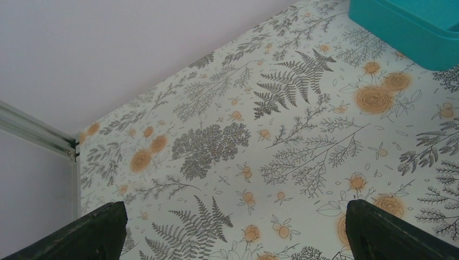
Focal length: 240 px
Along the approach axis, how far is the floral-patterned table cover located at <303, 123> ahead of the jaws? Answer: 233 millimetres.
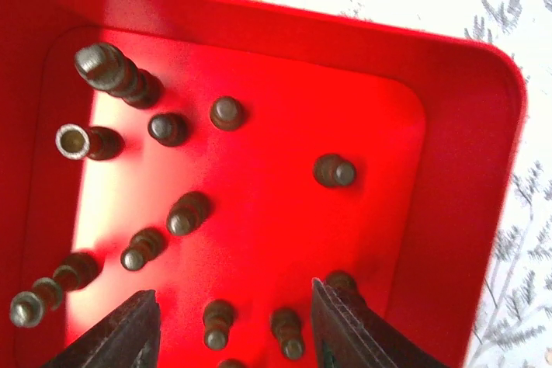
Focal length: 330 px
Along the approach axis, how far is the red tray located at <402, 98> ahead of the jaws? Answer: 90 millimetres.
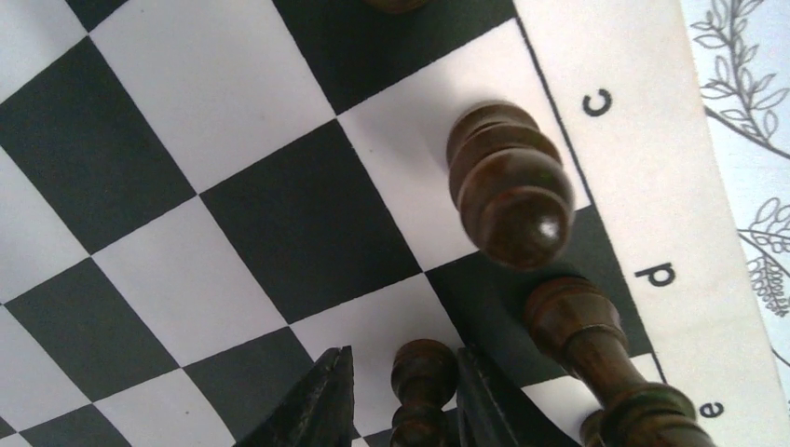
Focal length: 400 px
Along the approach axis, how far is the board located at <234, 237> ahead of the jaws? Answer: 9 millimetres.
